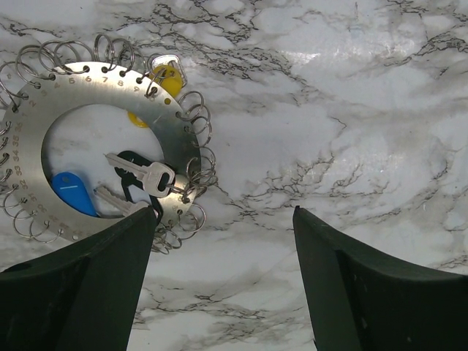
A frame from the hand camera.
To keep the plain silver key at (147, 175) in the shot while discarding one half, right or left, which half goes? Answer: right
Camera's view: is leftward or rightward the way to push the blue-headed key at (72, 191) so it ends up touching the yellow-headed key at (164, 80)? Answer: rightward
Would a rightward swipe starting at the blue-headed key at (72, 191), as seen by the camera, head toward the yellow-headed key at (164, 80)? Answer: yes
